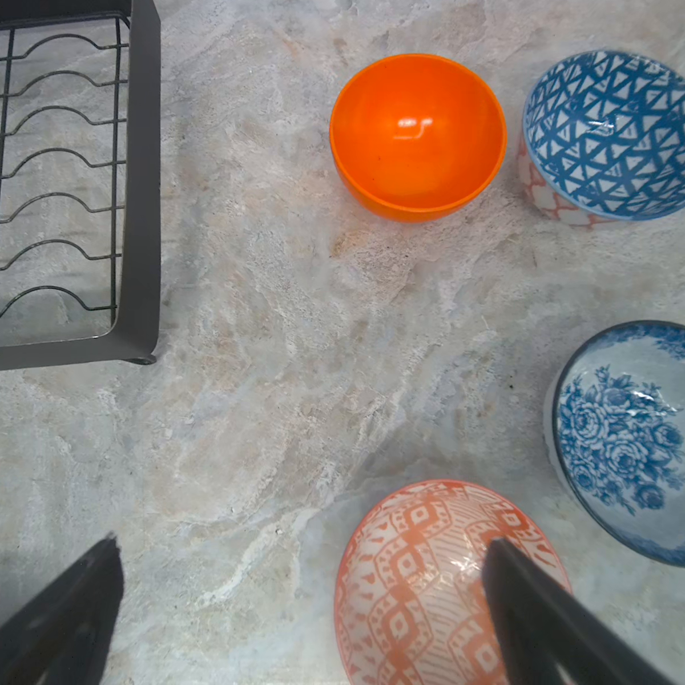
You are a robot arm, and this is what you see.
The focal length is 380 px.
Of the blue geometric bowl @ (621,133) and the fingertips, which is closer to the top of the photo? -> The blue geometric bowl @ (621,133) is closer to the top edge than the fingertips.
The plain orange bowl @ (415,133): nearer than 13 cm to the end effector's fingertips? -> no
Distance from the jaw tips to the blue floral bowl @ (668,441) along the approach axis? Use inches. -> Roughly 4.8 in.
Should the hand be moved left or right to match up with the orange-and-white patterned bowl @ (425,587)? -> right
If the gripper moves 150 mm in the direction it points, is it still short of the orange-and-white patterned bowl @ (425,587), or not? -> no
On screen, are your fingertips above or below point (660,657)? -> In the frame, the fingertips are above point (660,657).
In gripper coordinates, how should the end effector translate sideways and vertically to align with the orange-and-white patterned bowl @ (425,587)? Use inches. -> It's 3.0 in to the right and 5.5 in down in the gripper's frame.
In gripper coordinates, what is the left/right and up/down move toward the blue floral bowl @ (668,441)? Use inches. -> To center the blue floral bowl @ (668,441) on the tool axis, the gripper moves 9.0 in to the right and 2.8 in down.
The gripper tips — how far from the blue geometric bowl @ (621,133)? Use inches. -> It's 14.0 in.
